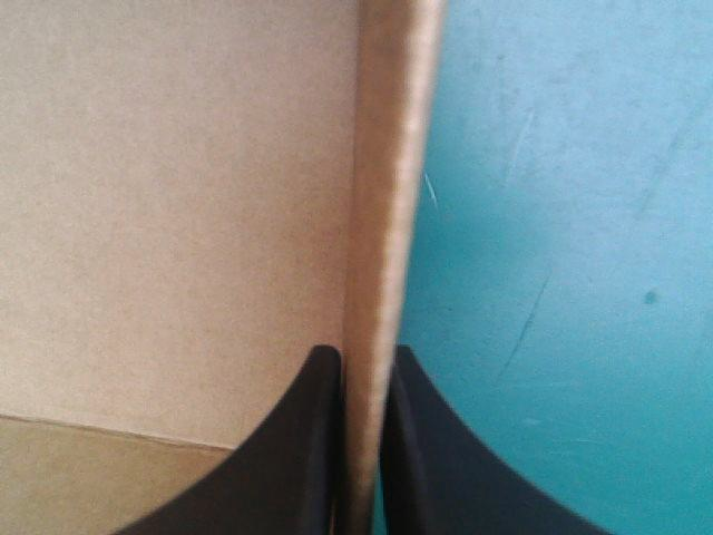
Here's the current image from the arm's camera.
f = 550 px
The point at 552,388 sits 0.183 m from the camera.
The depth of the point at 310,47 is 0.160 m.
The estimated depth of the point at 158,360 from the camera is 0.192 m.
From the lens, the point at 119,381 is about 0.196 m away.
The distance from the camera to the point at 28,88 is 0.172 m.
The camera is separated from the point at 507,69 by 0.160 m.
